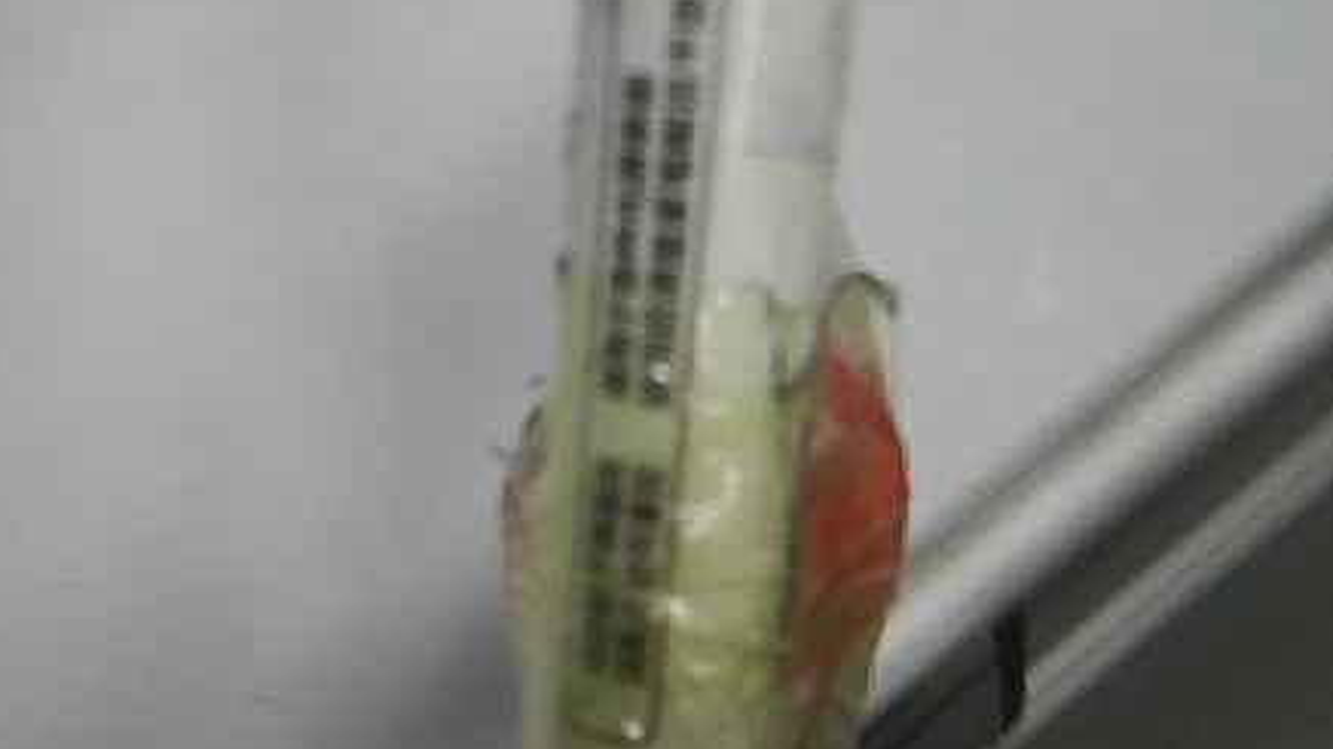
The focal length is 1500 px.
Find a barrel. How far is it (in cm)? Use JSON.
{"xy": [668, 496], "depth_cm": 8.4}
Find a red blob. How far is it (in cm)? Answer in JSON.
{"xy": [857, 496], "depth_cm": 9.6}
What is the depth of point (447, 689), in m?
0.191
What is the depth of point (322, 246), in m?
0.155
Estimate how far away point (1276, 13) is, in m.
0.194
